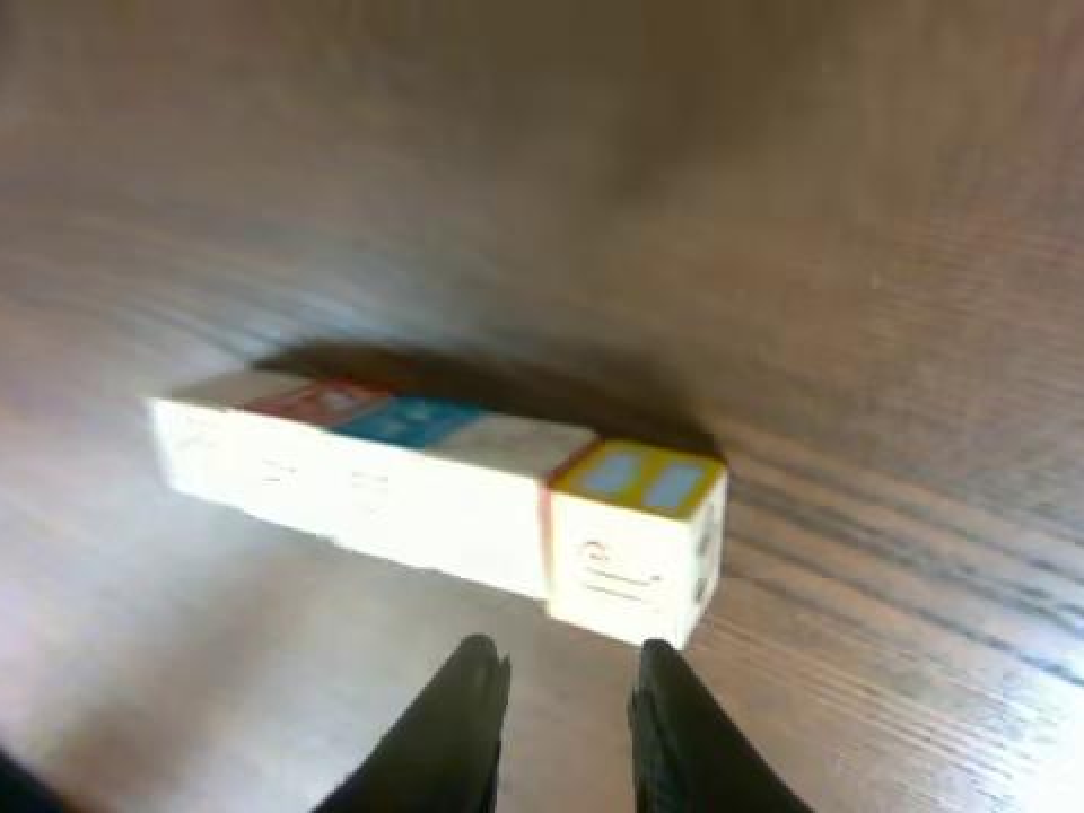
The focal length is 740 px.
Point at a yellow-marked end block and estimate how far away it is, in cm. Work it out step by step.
Position in the image: (637, 497)
Opposite edges: (625, 639), (642, 444)
Apparent size = √((642 - 625)² + (639 - 444)²) = 196 px
True size ≈ 4.2 cm
Depth = focal length × true size / apparent size = 740 × 4.2 / 196 = 15.9 cm
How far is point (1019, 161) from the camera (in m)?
0.121
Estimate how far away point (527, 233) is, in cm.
16.7
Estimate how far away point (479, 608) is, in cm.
20.9
